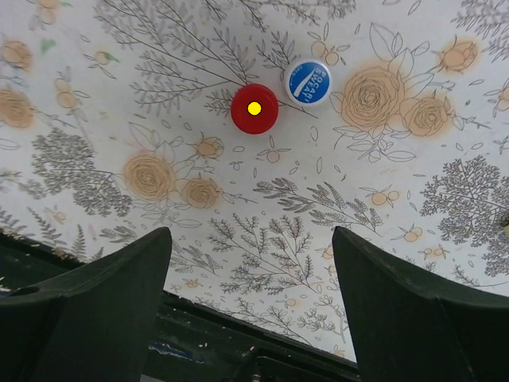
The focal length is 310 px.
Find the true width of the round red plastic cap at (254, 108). 3.2 centimeters
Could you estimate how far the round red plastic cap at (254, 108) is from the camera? 20.5 centimeters
